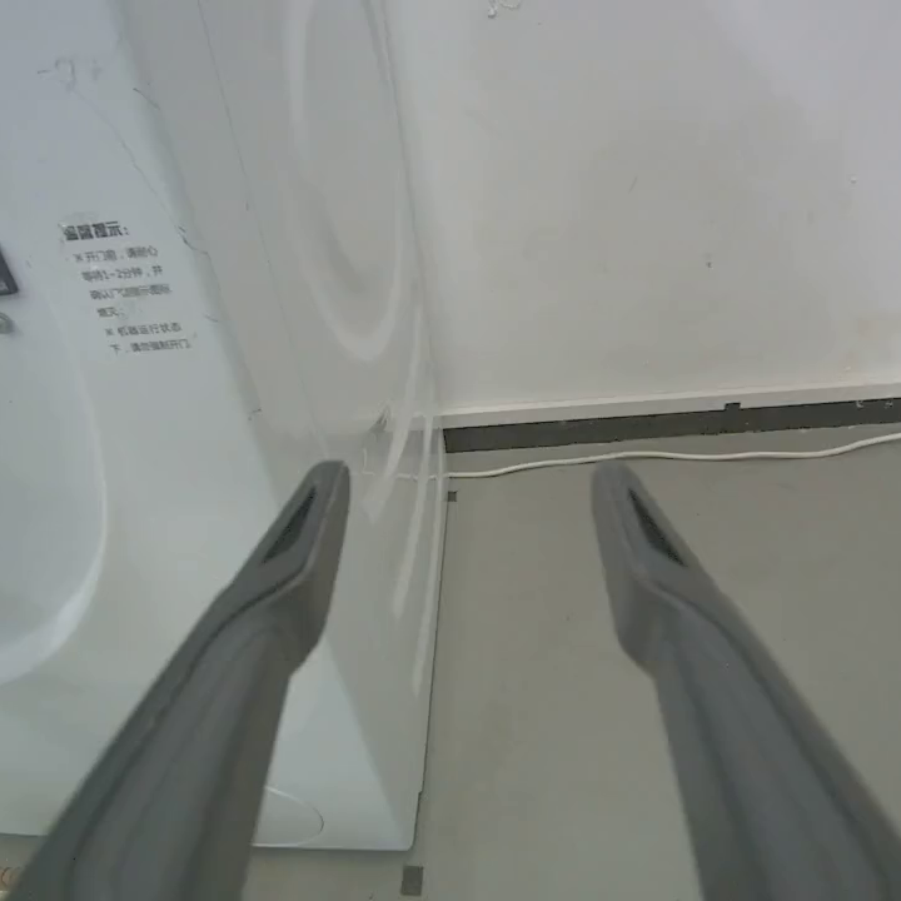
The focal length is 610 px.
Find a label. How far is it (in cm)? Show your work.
Position in the image: (115, 258)
Edges: (99, 220), (152, 354)
Size in pixels = √((152 - 99)² + (354 - 220)²) = 144 px
True size ≈ 4.7 cm
Depth = focal length · true size / size in pixels = 610 · 4.7 / 144 = 19.9 cm
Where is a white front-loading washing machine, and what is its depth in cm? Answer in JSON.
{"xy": [65, 192], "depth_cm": 19.1}
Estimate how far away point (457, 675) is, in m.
0.609
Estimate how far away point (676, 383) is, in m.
0.818
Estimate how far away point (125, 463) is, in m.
0.252
